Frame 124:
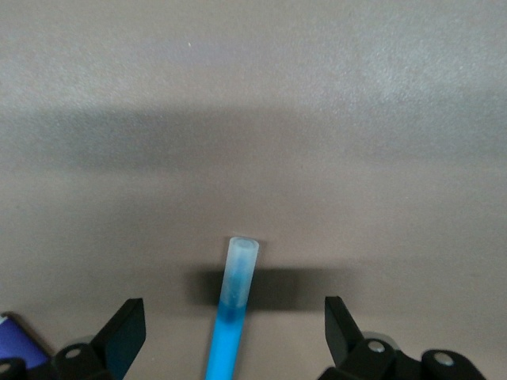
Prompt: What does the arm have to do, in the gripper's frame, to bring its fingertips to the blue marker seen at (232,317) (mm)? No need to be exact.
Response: 1 left, 5 down and 6 back

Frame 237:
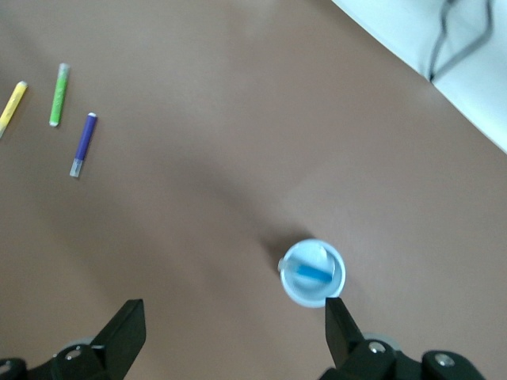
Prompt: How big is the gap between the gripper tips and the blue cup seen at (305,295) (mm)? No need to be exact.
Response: 323

